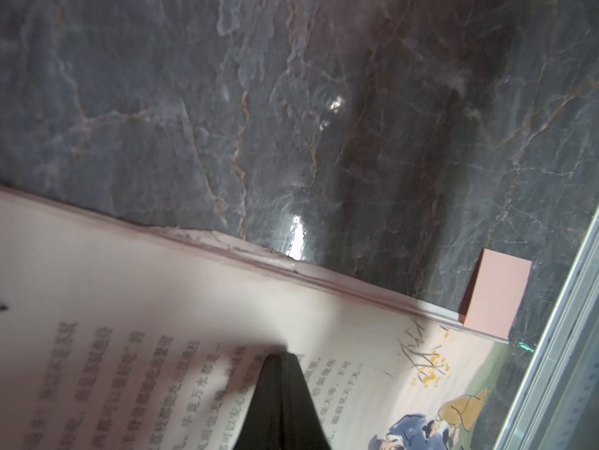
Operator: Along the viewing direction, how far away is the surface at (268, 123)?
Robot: 7.9 cm, roughly.
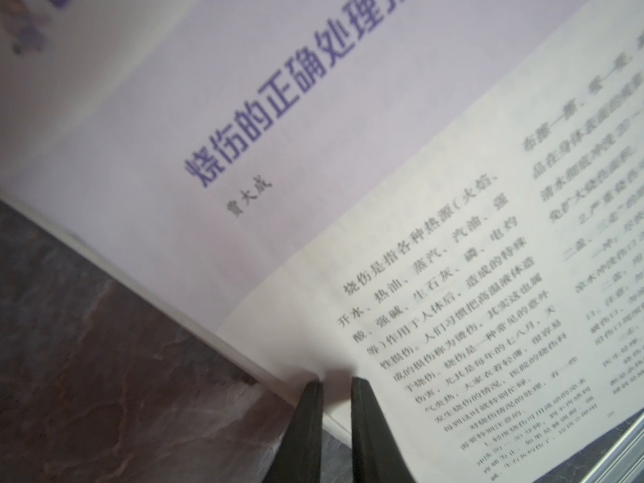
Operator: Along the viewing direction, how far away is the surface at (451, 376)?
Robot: 9.9 cm, roughly.
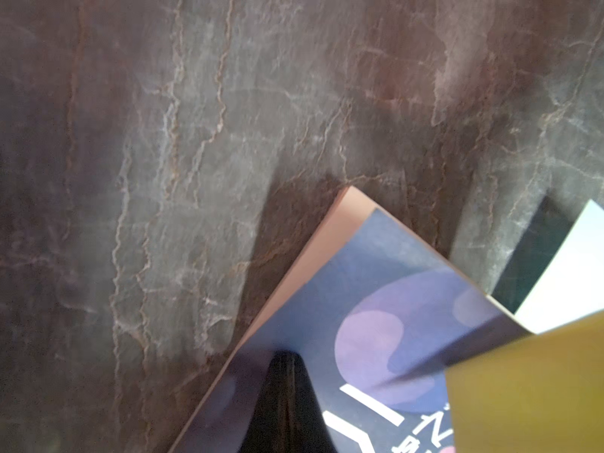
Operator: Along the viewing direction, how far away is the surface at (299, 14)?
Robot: 9.1 cm, roughly.
